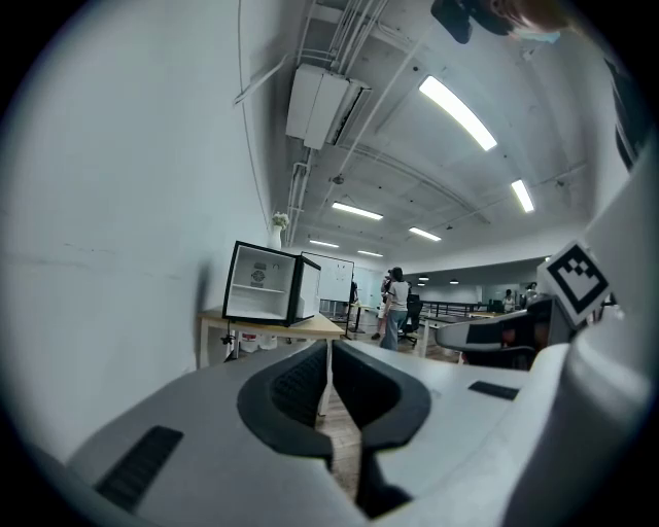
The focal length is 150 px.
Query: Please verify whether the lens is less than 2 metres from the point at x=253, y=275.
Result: Yes
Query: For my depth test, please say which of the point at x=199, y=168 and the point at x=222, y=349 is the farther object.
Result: The point at x=222, y=349
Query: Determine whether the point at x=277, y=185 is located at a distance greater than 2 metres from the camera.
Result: Yes
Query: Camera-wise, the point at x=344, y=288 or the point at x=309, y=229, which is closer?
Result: The point at x=344, y=288
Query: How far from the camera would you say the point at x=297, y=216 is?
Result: Roughly 3.93 metres
